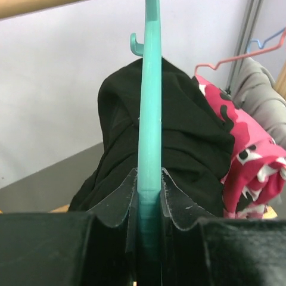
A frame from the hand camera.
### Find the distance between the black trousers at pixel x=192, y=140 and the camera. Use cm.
19.6 centimeters

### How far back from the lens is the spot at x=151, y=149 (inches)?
4.1 inches

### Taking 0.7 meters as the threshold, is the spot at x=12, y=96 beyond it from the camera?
no

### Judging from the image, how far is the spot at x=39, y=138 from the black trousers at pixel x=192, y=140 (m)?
0.565 meters

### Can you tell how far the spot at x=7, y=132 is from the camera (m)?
0.591 meters

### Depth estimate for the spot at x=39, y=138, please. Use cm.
65.4 centimeters

